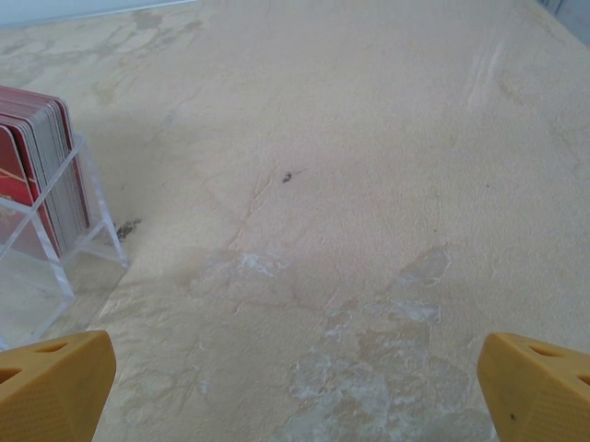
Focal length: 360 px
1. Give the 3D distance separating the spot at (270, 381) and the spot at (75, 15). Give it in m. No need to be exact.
0.40 metres.
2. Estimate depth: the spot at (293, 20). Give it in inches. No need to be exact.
12 inches.
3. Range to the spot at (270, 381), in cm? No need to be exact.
14 centimetres.
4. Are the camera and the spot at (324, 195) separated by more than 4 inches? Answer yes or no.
Yes.
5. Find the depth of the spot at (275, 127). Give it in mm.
230 millimetres.
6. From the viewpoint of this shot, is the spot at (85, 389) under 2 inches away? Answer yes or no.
No.
